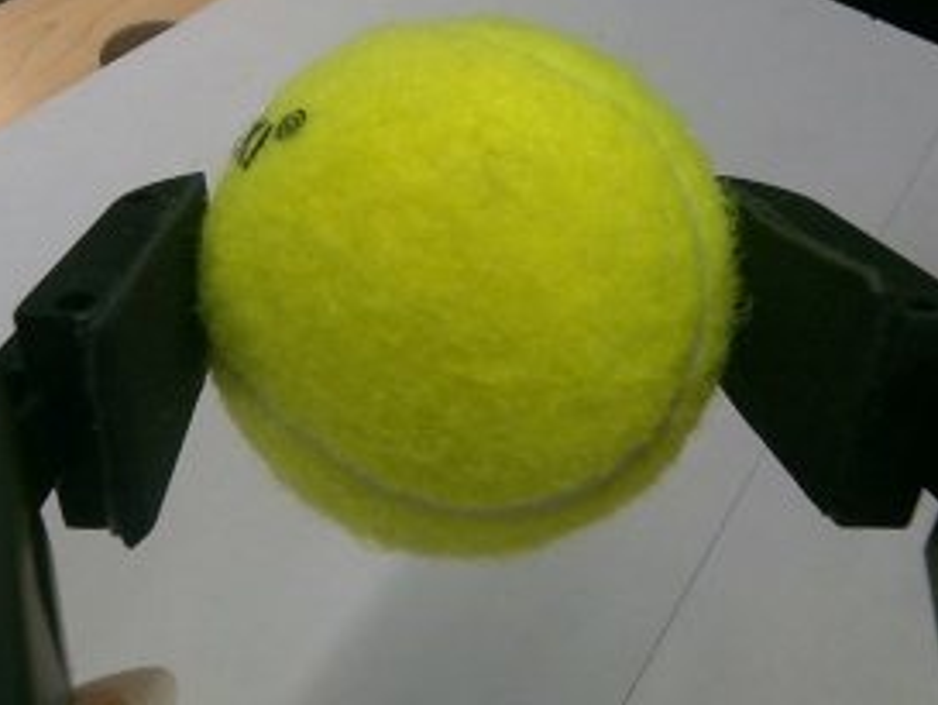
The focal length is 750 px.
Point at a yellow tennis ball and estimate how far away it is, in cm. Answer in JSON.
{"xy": [462, 283], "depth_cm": 8.2}
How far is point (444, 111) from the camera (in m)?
0.09
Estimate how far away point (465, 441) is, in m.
0.09
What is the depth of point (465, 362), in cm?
8.3
